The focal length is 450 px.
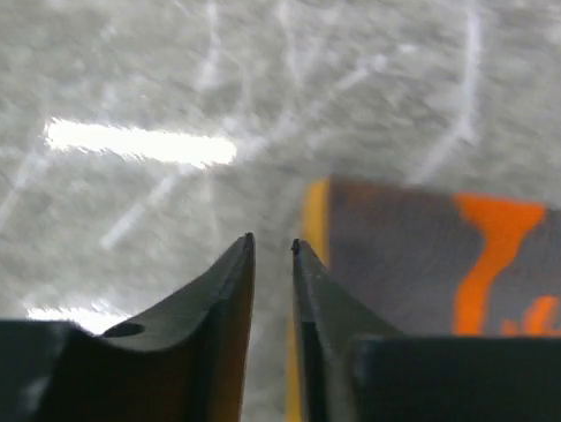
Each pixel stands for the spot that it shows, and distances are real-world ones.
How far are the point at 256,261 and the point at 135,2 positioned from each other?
12.7cm

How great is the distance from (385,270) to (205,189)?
0.091 metres

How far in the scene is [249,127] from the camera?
8.02 inches

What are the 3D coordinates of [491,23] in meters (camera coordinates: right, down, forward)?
(0.101, -0.090, 0.209)

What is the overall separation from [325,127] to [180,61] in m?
0.071

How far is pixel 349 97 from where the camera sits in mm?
206

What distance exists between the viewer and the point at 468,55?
20.9cm

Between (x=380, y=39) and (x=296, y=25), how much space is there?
0.040 meters

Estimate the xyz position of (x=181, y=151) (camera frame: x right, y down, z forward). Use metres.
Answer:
(-0.044, -0.027, 0.202)

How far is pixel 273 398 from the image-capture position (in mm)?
214

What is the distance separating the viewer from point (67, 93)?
196mm

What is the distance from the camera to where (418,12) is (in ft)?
0.675

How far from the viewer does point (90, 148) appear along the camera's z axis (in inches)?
7.83

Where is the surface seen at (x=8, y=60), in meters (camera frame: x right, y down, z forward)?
(-0.117, -0.065, 0.193)

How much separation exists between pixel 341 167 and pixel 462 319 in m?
0.094

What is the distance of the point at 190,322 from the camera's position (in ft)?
0.267

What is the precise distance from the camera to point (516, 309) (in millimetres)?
218

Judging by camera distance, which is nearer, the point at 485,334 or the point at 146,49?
the point at 146,49

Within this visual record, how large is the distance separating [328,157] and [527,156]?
98 millimetres
